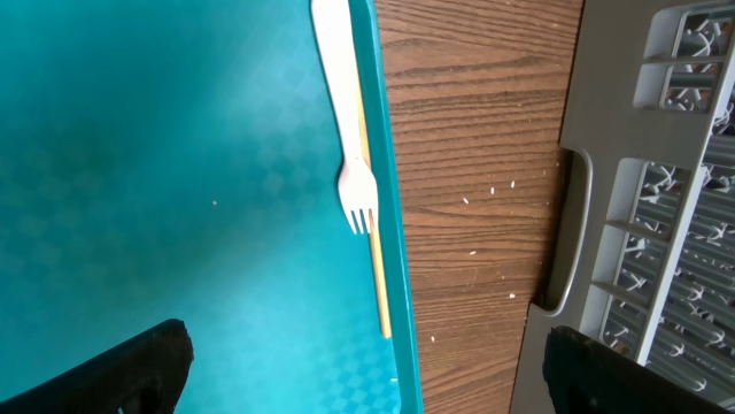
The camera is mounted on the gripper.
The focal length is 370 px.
the white fork sideways correction: 0.2 inches left
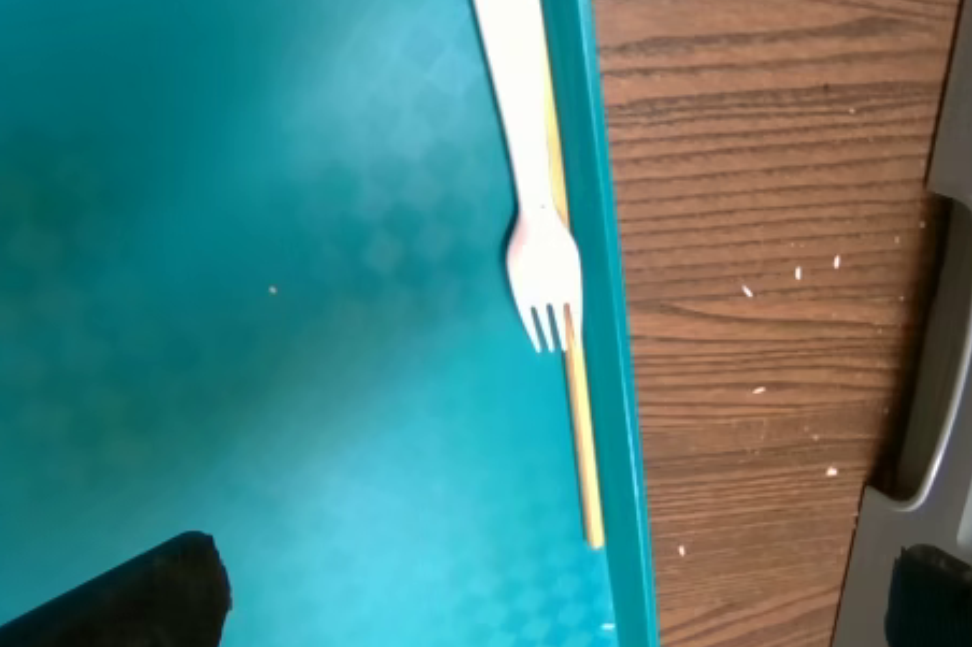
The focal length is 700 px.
the white fork sideways correction: 0.7 inches left
